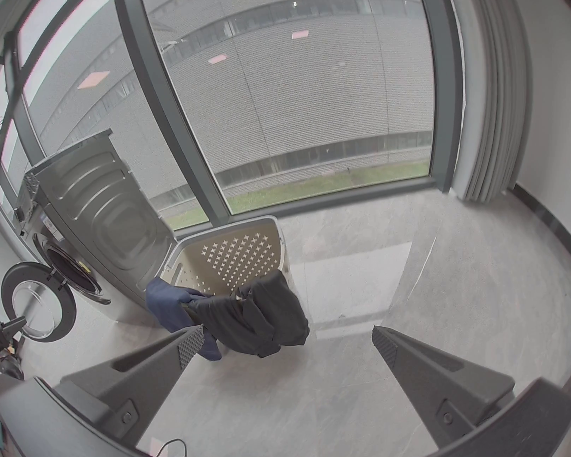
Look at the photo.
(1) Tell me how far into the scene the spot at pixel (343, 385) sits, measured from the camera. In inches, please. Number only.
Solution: 16.7
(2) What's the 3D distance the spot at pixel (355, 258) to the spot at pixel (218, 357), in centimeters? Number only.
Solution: 67.5
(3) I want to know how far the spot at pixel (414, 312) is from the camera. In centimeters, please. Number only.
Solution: 53.1
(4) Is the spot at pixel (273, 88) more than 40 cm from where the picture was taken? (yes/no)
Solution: yes
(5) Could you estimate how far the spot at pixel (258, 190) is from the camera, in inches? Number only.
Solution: 45.4
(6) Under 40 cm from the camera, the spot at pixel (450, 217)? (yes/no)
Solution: no
